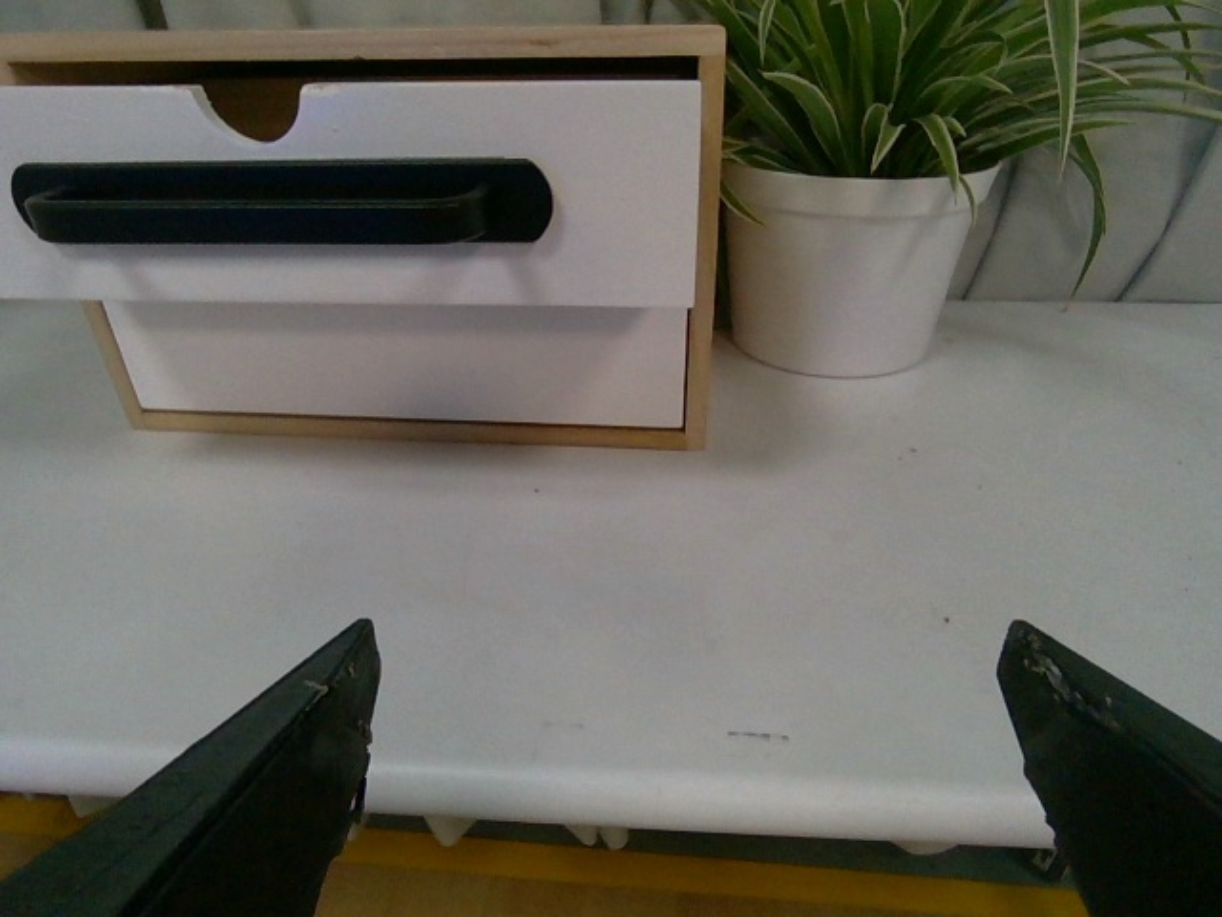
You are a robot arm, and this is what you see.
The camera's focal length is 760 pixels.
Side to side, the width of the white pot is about 0.144 m.
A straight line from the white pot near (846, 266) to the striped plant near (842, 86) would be 0.104 m long.
